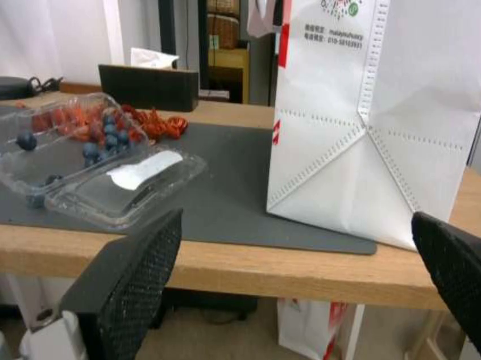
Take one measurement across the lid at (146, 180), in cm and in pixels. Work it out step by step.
Actual size ≈ 20.3 cm
Endpoints: (74, 216), (197, 156)
Size in pixels = sqrt((197 - 74)^2 + (216 - 156)^2) = 137 px
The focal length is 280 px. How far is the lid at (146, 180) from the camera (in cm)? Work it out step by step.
Distance = focal length * actual size / size in pixels = 280 * 20.3 / 137 = 41.5 cm
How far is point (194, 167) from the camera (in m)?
0.446
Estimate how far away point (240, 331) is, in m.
1.240
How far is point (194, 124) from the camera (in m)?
0.650
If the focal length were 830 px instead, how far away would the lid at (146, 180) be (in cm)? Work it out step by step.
Distance = focal length * actual size / size in pixels = 830 * 20.3 / 137 = 123.0 cm
